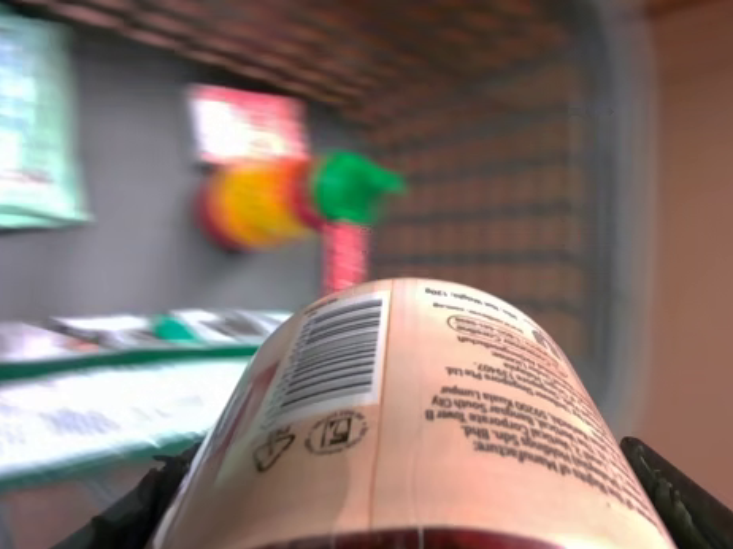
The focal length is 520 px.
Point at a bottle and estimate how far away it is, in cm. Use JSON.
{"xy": [272, 199], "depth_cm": 31.4}
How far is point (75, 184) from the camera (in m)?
0.304
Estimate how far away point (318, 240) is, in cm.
44.2
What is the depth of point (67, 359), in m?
0.266
